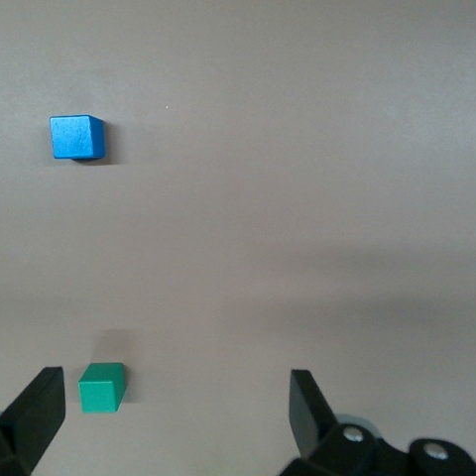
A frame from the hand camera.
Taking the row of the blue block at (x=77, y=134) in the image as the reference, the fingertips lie below it.
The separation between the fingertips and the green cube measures 40.4 centimetres.
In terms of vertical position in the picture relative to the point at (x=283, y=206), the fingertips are further down.
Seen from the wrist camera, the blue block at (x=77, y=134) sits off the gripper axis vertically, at 14.9 centimetres up.
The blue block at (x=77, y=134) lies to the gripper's left.
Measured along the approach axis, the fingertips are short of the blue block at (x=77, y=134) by 30.7 centimetres.
